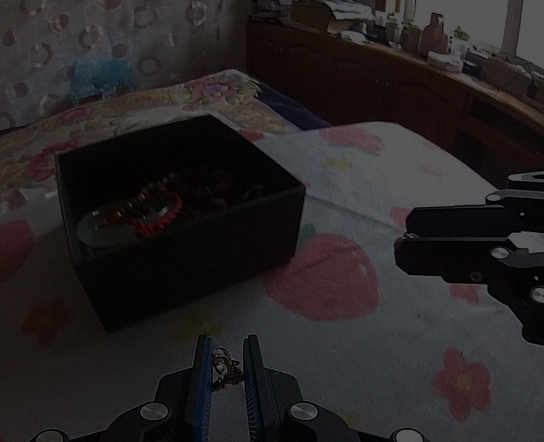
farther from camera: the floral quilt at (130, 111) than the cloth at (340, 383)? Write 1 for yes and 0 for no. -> 1
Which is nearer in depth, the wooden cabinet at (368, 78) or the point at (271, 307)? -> point at (271, 307)
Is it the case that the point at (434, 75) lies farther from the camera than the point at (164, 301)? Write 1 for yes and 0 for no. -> 1
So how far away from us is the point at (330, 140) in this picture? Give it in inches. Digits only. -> 14.8
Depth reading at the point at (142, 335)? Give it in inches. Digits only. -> 6.6
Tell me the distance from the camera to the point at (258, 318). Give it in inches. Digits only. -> 7.3
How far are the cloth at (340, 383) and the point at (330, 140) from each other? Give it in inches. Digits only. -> 11.0
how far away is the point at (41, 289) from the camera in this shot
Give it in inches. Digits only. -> 7.2
